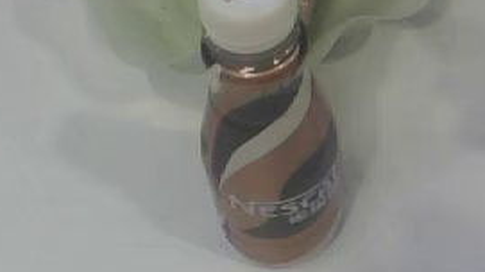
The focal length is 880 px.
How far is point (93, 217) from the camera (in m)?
0.43
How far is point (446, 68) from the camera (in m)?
0.45
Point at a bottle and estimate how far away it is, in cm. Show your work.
Position in the image: (269, 144)
Edge pixels: (204, 119), (321, 96)
Span in pixels = sqrt((321 - 204)**2 + (119 - 96)**2) = 119 px
Real span ~ 4.5 cm
Depth = focal length * real span / span in pixels = 880 * 4.5 / 119 = 33.3 cm
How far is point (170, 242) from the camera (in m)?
0.42
